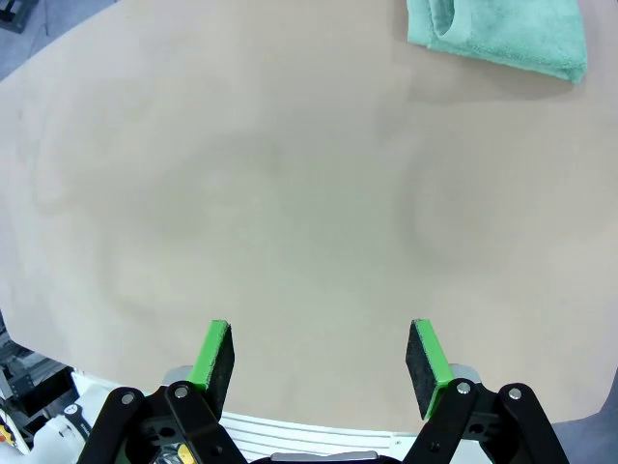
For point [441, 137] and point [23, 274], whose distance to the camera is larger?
point [23, 274]
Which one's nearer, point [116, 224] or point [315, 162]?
point [315, 162]
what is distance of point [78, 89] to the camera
~408 millimeters
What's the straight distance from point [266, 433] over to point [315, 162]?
~488 millimeters
